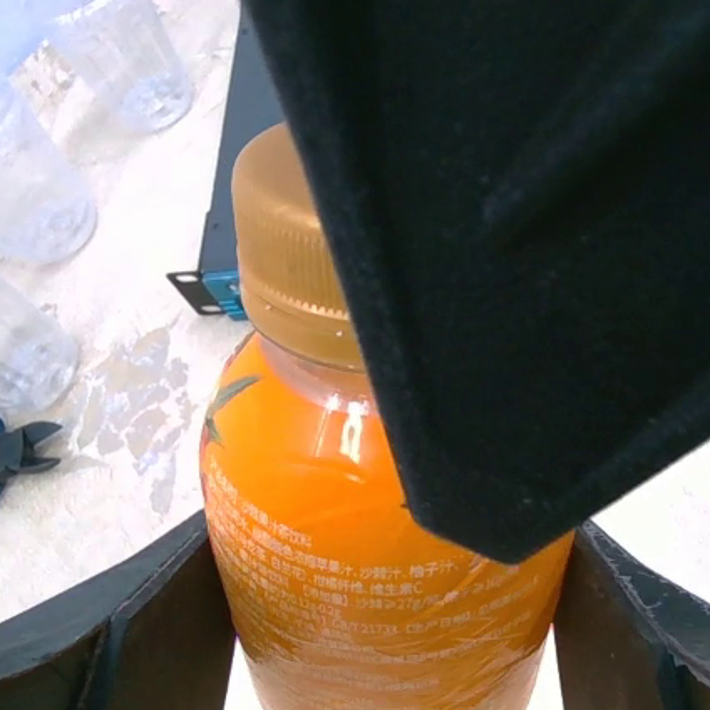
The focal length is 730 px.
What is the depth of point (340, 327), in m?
0.083
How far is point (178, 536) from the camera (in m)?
0.121
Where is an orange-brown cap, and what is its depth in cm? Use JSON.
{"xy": [292, 292], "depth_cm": 8.3}
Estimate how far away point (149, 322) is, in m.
0.432
